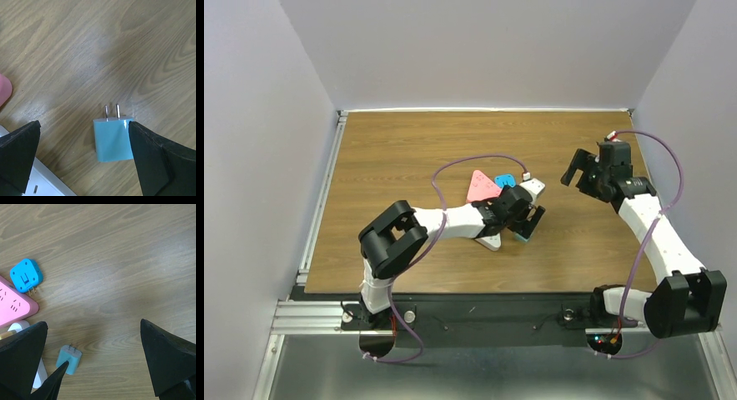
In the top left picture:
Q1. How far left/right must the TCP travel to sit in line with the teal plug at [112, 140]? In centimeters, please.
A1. 2.8 centimeters to the right

